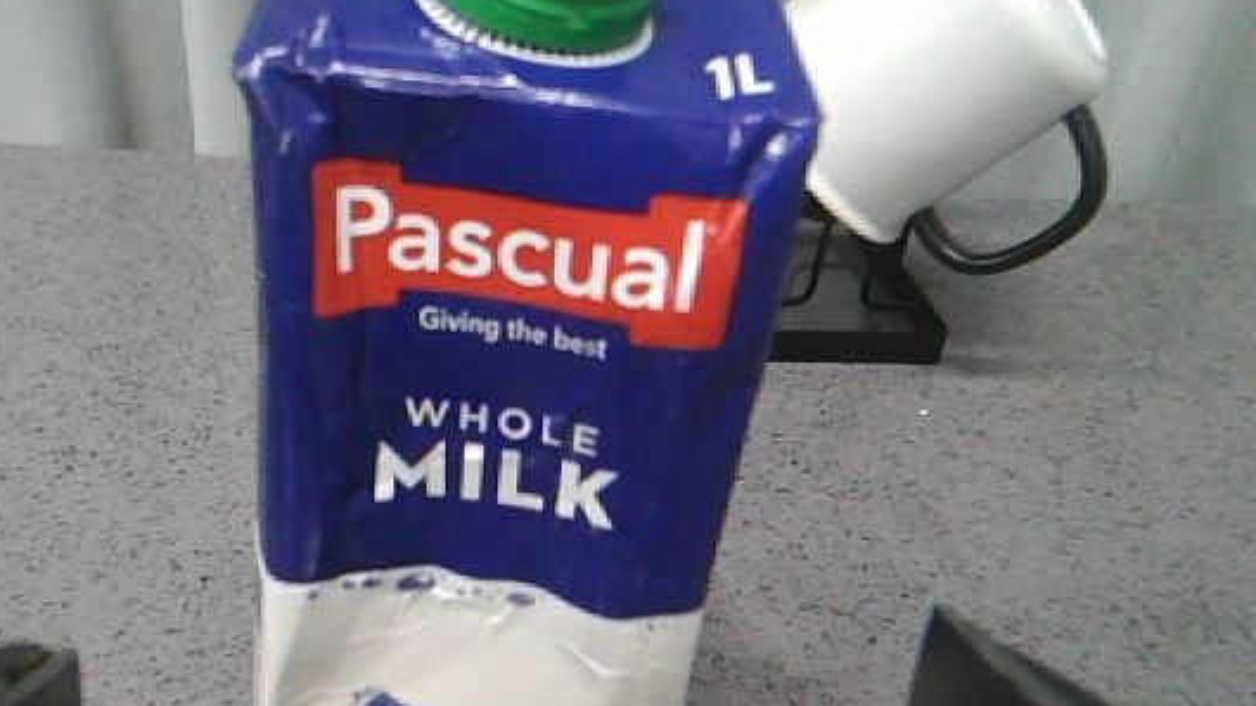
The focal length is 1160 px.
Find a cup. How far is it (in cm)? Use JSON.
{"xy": [949, 46], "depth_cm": 35.0}
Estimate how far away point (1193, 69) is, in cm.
56.4
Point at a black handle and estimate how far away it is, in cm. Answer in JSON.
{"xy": [932, 230], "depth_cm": 40.9}
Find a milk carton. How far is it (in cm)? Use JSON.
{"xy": [536, 140], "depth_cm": 14.0}
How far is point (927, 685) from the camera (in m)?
0.10
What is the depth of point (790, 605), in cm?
34.4
